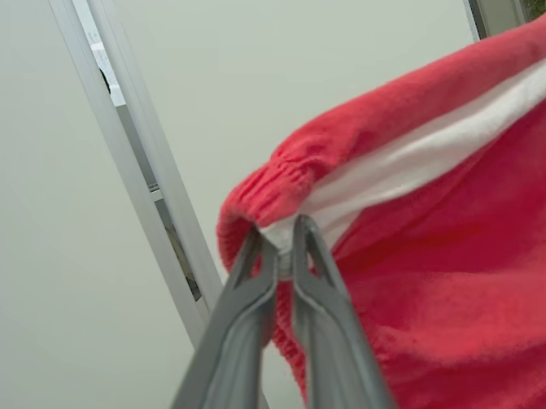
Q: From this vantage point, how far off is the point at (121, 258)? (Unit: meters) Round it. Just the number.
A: 0.59
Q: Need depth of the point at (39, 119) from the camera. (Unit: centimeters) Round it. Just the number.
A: 54
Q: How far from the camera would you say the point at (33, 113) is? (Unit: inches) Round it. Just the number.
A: 21
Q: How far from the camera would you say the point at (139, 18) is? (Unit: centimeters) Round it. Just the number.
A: 61
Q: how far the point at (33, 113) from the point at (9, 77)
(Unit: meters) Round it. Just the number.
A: 0.06
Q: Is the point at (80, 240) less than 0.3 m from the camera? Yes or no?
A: No
